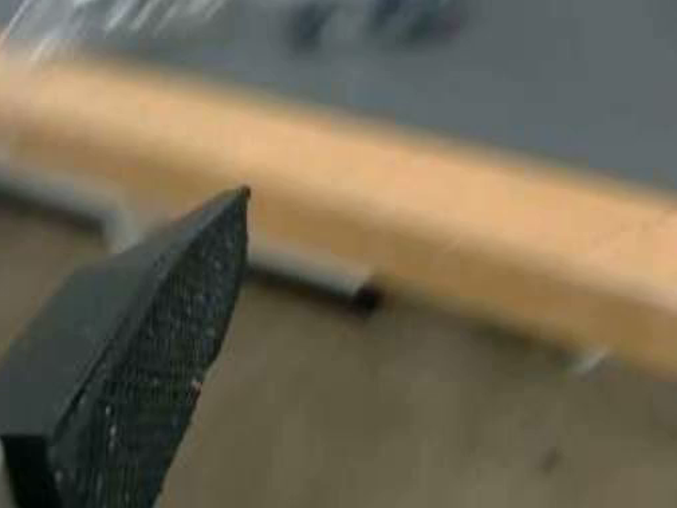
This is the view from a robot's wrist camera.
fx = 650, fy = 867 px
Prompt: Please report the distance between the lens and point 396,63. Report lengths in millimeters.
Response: 271 mm

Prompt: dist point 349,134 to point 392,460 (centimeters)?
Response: 86.7 cm

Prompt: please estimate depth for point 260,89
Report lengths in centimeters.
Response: 26.5 cm

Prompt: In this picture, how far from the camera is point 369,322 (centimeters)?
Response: 123.2 cm

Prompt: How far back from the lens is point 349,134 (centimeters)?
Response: 23.9 cm

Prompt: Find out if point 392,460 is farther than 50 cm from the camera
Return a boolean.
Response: true

